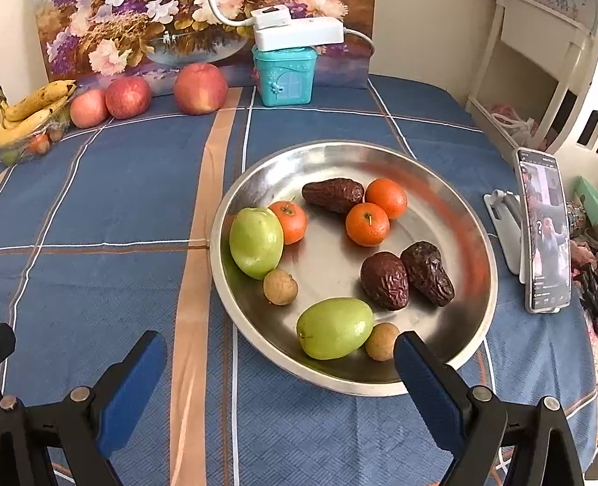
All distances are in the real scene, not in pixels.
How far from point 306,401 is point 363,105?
1.281ft

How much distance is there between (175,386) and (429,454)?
185 mm

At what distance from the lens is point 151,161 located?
0.951 ft

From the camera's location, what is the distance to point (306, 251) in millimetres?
236

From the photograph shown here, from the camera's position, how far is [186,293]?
0.21 metres

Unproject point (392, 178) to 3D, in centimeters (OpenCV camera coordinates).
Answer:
(9.6, -6.6, 27.6)

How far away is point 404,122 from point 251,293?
33.1cm

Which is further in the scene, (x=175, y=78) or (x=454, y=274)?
(x=175, y=78)

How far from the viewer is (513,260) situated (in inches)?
9.33

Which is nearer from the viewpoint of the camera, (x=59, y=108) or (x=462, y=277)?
(x=462, y=277)

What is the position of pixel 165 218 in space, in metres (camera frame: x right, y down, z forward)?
(-0.124, -0.024, 0.247)

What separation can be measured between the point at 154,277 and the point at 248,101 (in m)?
0.29

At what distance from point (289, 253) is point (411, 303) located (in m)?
0.11

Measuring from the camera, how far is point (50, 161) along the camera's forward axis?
302 mm

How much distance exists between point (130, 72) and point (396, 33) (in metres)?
0.48

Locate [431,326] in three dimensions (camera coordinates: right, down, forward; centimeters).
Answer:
(10.5, 6.4, 20.1)

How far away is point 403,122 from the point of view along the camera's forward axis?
0.37m

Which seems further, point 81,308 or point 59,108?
point 59,108

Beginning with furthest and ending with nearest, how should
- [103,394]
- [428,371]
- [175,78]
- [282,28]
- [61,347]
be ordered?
[175,78] > [282,28] > [61,347] > [428,371] > [103,394]

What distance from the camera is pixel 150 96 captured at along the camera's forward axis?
360 millimetres

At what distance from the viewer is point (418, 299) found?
21.4 centimetres

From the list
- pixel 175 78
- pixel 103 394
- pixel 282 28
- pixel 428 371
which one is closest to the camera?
pixel 103 394

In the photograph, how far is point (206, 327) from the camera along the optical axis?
193 mm
